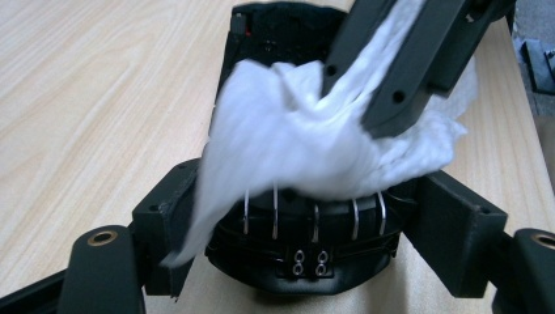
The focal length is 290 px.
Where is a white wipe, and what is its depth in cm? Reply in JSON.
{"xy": [289, 140], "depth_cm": 6.8}
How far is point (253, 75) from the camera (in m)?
0.074
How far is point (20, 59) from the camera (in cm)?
18.7
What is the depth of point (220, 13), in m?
0.206
